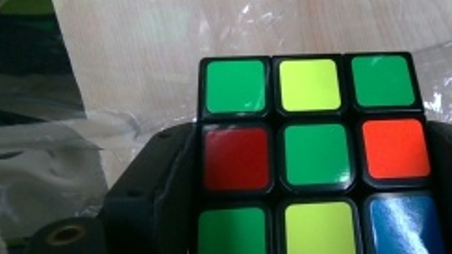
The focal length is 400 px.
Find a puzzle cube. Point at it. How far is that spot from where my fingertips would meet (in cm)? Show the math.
Where the fingertips would meet: at (309, 143), depth ≈ 11.2 cm
Puzzle cube: at (312, 167), depth ≈ 9.4 cm
Ahead = object depth - fingertip depth = 9.4 - 11.2 = -1.8 cm
Right of the fingertips ≈ -0.1 cm
Down from the fingertips ≈ 0.5 cm
Straight-line distance = √(ahead² + right² + down²) = √((-1.8)² + (-0.1)² + 0.5²) = 1.9 cm
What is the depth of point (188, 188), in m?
0.087
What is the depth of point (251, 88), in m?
0.107
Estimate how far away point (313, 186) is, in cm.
9.2
